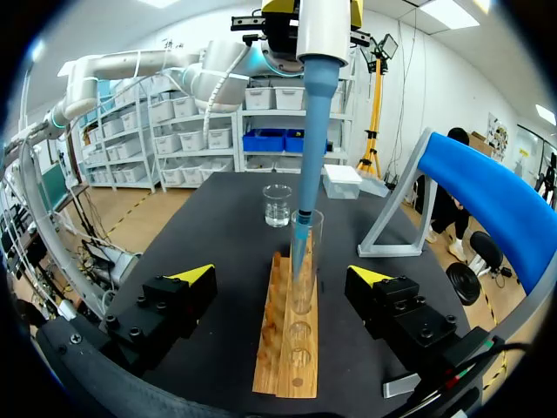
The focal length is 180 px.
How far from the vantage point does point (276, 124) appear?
2.207 metres

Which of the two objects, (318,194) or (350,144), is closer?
(318,194)

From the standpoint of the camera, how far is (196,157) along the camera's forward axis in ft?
7.231

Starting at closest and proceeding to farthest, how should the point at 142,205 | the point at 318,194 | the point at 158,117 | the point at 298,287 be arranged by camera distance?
the point at 298,287 → the point at 318,194 → the point at 158,117 → the point at 142,205

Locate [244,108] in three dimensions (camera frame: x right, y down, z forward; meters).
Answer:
(-0.397, -0.988, 1.703)

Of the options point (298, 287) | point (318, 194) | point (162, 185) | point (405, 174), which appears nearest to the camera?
point (298, 287)

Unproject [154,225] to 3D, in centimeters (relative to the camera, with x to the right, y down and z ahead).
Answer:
(-133.7, 22.6, 157.8)

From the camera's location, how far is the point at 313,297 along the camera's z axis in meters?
0.187

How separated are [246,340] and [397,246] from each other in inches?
13.86

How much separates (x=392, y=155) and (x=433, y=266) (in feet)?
7.863

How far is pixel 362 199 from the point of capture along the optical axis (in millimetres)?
549

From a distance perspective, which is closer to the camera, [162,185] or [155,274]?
[155,274]

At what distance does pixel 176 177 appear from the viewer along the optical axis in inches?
78.68

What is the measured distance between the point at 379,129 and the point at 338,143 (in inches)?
24.28

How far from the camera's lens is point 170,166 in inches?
83.96

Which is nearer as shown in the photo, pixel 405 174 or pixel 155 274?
pixel 405 174

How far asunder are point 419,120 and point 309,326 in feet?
9.484

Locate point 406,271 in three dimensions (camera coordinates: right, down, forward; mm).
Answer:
(255, 139, 297)

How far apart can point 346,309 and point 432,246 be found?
5.896 ft

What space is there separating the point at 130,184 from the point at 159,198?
83.2cm

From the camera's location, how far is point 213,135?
1815 mm

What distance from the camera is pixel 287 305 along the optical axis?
0.589 feet

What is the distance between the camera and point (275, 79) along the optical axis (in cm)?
178.9
